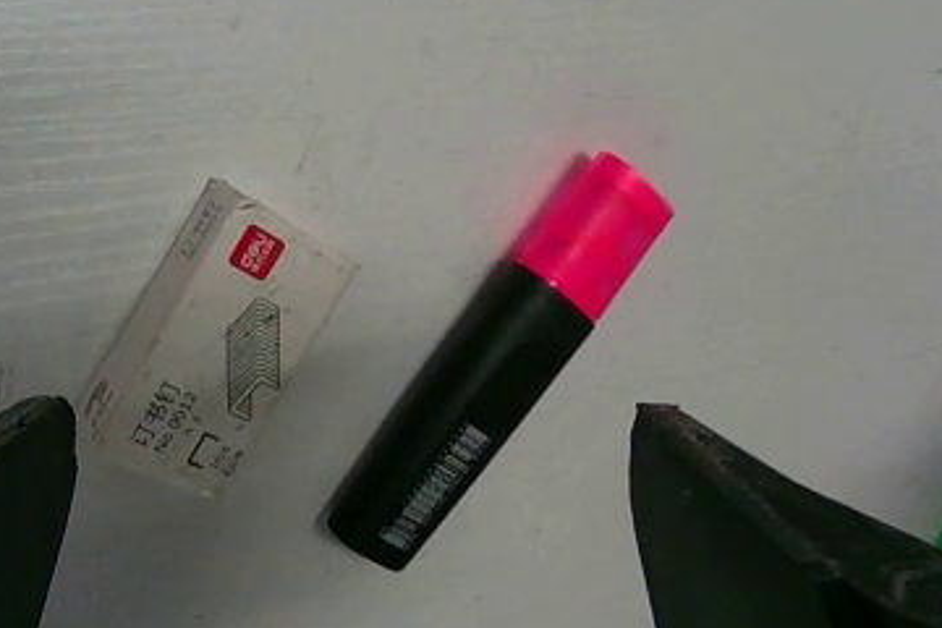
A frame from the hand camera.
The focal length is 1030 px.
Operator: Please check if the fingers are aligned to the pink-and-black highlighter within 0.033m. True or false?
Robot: false
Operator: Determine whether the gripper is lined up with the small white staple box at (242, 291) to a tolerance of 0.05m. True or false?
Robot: true
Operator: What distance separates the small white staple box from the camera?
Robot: 0.189m
